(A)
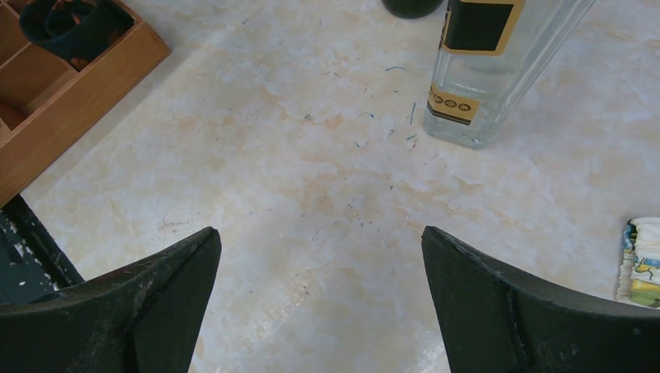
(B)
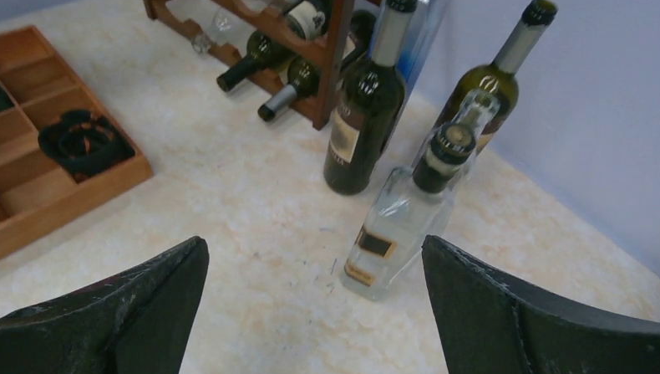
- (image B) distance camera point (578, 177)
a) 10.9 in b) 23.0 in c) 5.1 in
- b) 23.0 in
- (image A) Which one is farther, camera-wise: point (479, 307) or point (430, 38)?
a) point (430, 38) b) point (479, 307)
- a) point (430, 38)
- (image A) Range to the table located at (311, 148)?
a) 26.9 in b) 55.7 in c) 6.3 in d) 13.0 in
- d) 13.0 in
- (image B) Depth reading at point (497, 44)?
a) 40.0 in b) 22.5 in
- b) 22.5 in
